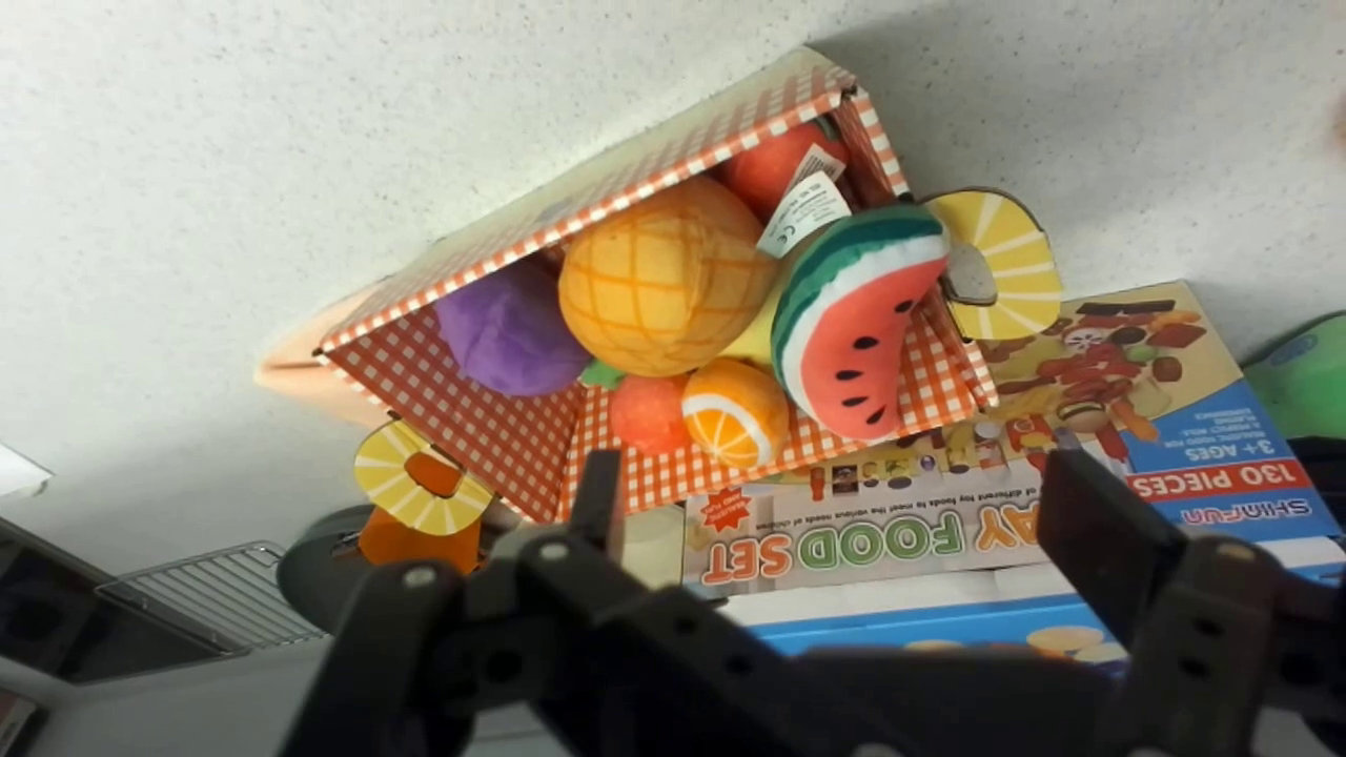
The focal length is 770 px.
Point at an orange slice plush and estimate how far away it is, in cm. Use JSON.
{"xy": [736, 408], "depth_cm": 36.6}
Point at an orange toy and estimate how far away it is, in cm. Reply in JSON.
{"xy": [643, 408], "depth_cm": 40.3}
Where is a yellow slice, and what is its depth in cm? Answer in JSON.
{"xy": [988, 222], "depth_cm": 27.9}
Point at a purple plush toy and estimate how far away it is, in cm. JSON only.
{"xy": [521, 355], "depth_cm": 37.2}
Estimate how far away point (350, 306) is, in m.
0.468
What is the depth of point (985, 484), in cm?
36.8
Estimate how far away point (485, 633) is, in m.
0.112
